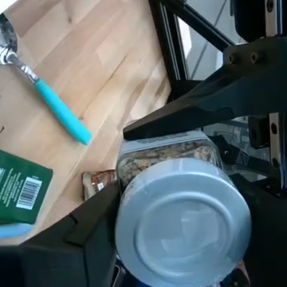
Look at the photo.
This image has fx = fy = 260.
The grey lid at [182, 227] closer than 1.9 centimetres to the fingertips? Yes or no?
no
